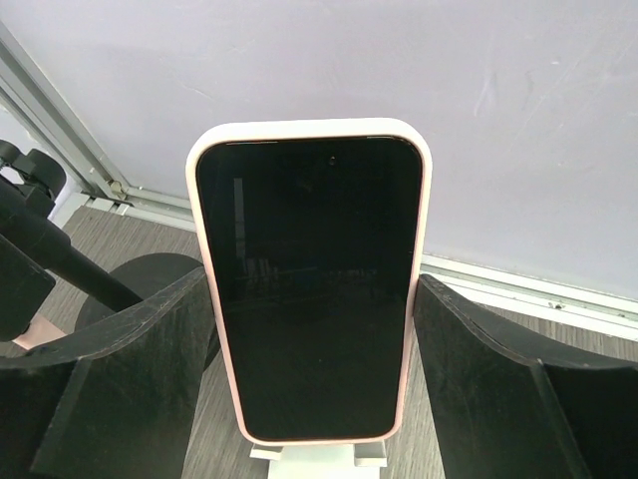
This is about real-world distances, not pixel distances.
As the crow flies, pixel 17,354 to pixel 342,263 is 29.1 centimeters.
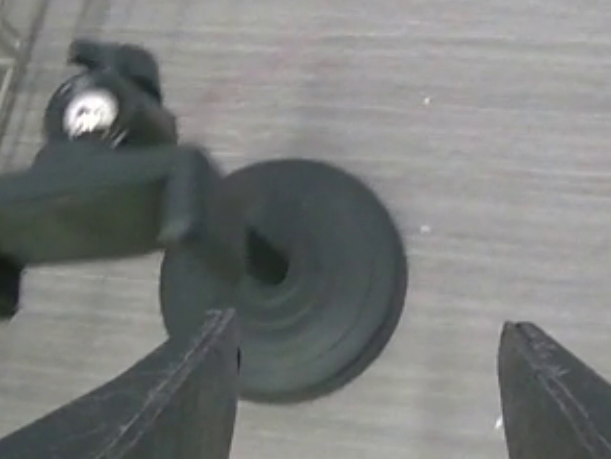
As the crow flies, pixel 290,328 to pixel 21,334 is 13.9 centimeters.
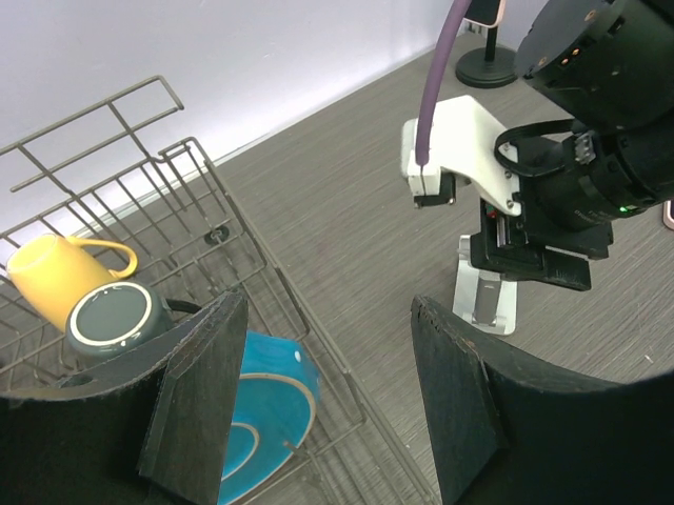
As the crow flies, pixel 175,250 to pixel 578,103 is 50.3 centimeters.
